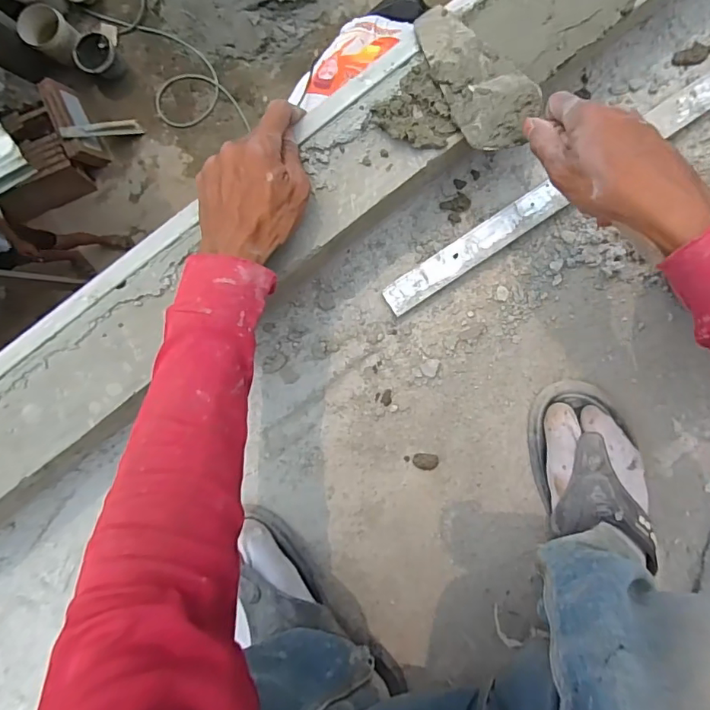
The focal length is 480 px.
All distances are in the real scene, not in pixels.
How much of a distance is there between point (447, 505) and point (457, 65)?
449mm

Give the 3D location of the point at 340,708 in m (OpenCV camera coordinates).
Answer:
(-0.007, 0.282, 0.449)

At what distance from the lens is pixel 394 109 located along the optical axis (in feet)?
1.311

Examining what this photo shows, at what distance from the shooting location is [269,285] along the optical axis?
372 millimetres

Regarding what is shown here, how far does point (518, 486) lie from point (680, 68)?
498mm

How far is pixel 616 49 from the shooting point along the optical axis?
1.510ft

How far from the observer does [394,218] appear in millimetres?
512

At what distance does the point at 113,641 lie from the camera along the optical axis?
0.927 feet

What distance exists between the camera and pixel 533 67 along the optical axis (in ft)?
1.258

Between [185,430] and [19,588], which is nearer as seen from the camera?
[185,430]

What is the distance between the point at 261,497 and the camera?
0.565m

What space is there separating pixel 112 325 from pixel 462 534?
41.5cm

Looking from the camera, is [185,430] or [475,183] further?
[475,183]

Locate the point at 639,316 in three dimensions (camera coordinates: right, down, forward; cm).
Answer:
(31.7, -4.5, 50.5)

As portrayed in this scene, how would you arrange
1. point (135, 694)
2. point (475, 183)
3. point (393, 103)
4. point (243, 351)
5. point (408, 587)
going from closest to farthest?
1. point (135, 694)
2. point (243, 351)
3. point (393, 103)
4. point (475, 183)
5. point (408, 587)

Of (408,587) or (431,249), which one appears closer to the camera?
(431,249)

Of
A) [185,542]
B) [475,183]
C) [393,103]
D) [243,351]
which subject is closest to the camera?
[185,542]

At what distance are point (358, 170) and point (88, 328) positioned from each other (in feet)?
0.896

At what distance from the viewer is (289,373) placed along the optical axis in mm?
545

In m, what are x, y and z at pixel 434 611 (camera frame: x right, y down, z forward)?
(0.091, 0.269, 0.565)

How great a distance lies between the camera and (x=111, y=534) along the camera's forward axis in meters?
0.306

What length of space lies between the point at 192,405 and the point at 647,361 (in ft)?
1.525

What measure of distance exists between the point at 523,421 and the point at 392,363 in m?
0.157
